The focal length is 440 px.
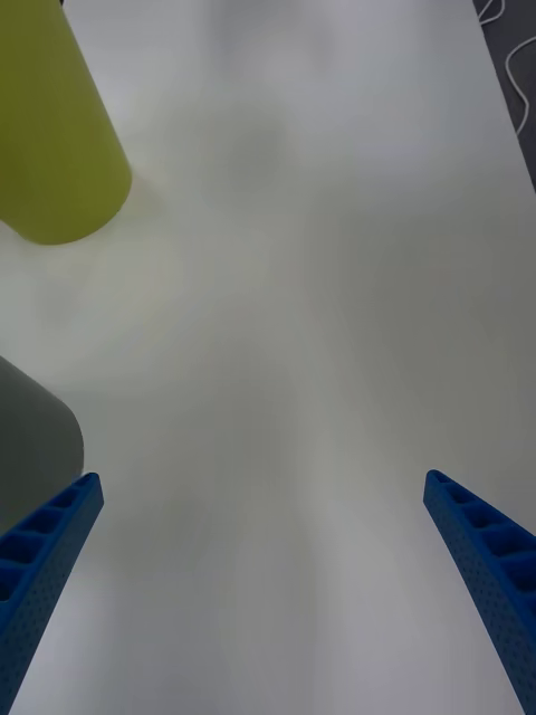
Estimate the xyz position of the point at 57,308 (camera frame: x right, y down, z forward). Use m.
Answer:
(-0.224, -0.055, 0.469)

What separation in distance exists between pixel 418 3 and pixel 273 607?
2.440 feet

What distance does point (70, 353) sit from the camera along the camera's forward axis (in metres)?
0.444

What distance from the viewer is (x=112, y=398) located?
416mm

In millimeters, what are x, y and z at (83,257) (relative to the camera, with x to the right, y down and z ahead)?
(-207, -116, 493)

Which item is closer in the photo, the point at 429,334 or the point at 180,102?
the point at 429,334

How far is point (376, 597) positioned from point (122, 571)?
19.9 cm

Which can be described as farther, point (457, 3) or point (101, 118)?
point (457, 3)

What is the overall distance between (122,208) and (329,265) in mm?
259

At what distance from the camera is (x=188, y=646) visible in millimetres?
323

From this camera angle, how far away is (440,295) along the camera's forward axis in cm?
40.8

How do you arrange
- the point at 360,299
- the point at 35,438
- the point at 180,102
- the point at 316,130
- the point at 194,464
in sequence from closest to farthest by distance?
the point at 35,438 → the point at 194,464 → the point at 360,299 → the point at 316,130 → the point at 180,102

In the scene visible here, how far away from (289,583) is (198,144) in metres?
0.493

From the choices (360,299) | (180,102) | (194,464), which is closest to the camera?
(194,464)

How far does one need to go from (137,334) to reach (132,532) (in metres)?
0.187

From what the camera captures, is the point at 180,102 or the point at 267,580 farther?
the point at 180,102

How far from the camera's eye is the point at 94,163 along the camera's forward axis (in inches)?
17.81

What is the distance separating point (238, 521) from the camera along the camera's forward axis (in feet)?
1.160

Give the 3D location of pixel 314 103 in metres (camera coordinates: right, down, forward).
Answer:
(0.059, -0.317, 0.537)

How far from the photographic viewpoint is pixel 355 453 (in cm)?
36.2

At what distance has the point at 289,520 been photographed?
0.348 meters

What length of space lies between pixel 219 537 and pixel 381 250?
0.306 m

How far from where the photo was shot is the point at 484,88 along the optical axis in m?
0.509
